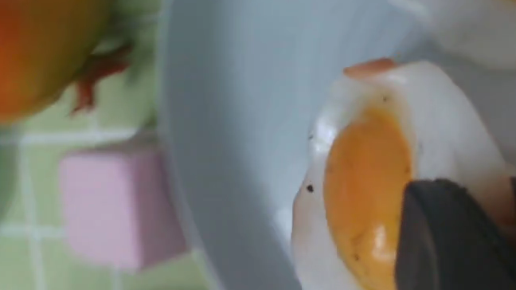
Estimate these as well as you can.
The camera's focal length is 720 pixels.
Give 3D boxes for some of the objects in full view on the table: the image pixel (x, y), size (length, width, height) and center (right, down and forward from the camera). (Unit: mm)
1. pink cube: [119, 213]; [39, 36, 35]; [-40, 16, 246] mm

